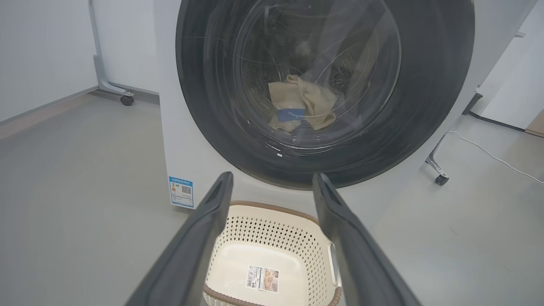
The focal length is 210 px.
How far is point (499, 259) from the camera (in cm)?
74.8
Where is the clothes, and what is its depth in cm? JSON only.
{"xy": [304, 103], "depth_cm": 50.0}
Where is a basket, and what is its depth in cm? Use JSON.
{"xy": [272, 229], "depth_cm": 57.2}
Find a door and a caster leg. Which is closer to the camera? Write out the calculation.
Door: pixel (203, 84), depth: about 38.6 cm
Caster leg: pixel (123, 97), depth: about 113.6 cm
Compare the depths: 38.6 < 113.6
Closer: door
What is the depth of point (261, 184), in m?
0.533
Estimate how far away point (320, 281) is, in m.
0.470
